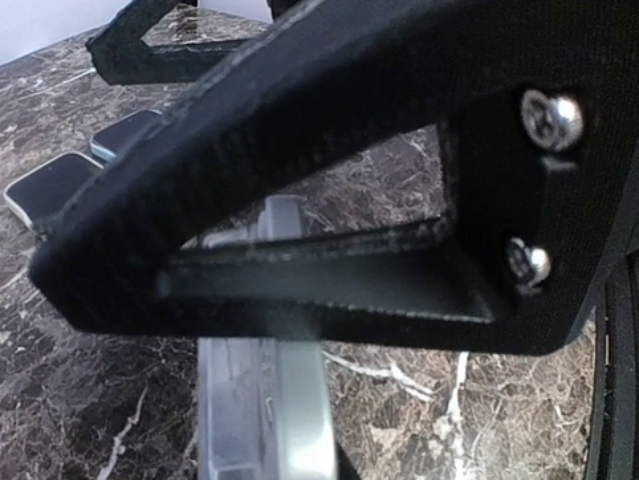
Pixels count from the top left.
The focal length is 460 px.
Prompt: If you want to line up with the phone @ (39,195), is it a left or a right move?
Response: Left

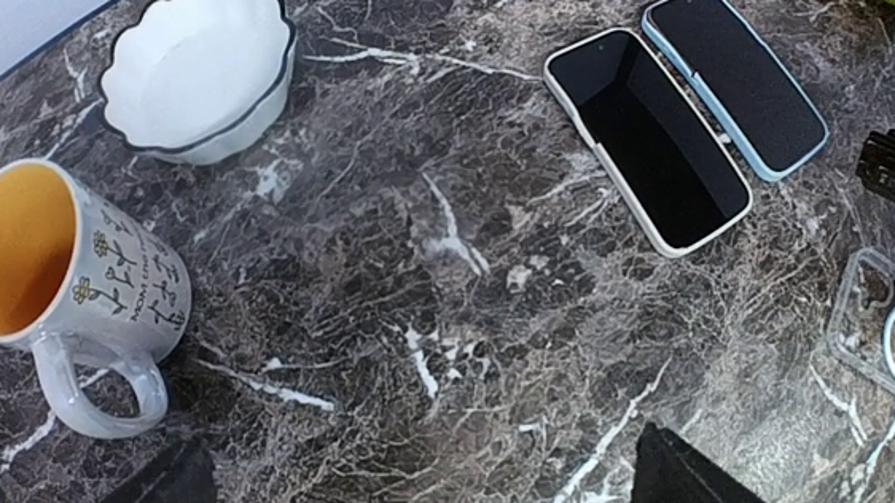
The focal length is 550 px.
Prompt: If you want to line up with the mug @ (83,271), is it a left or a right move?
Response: Left

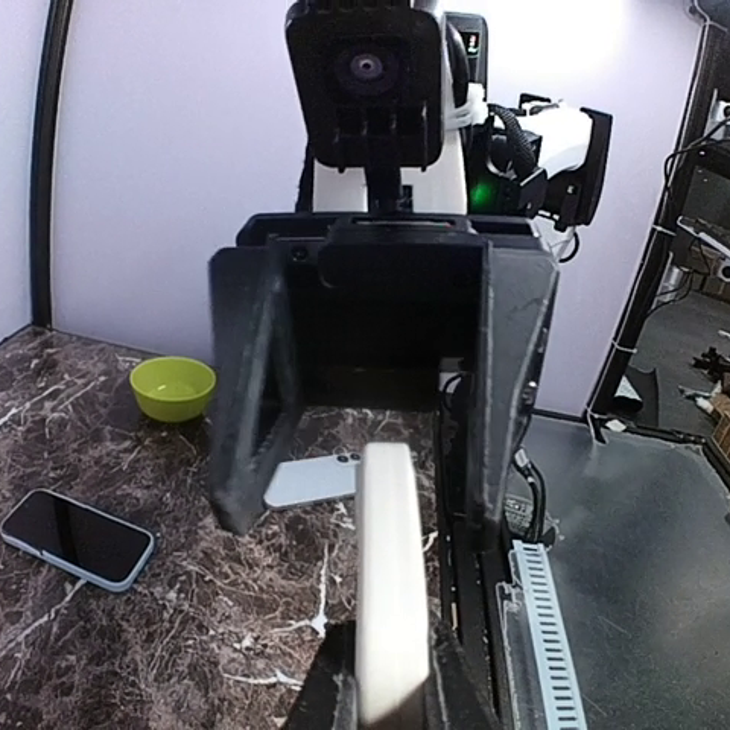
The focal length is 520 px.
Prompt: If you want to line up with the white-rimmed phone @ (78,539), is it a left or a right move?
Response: Left

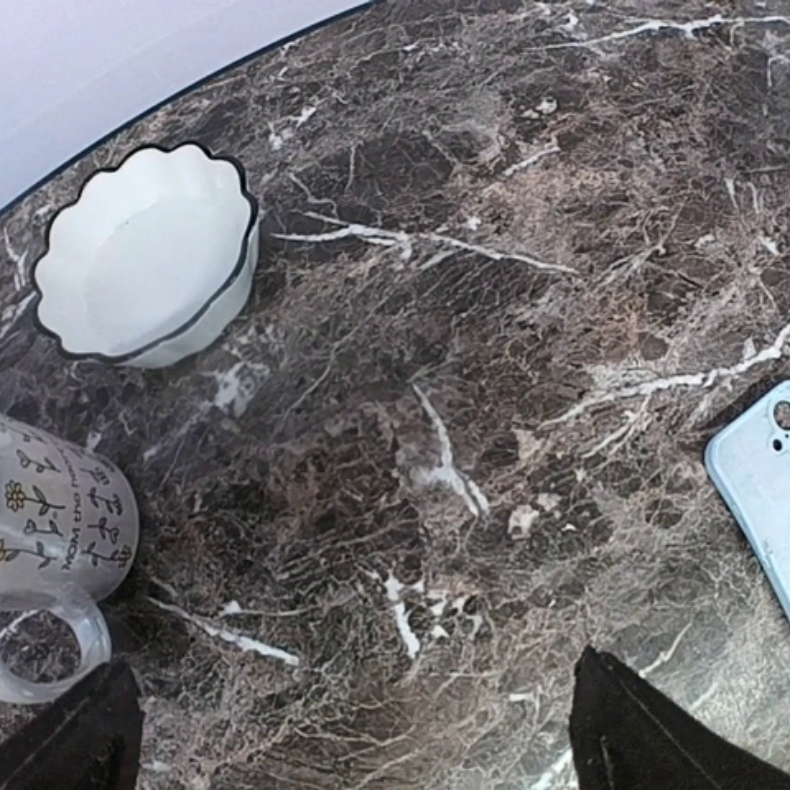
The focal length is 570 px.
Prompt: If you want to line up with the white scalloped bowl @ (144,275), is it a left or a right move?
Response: Left

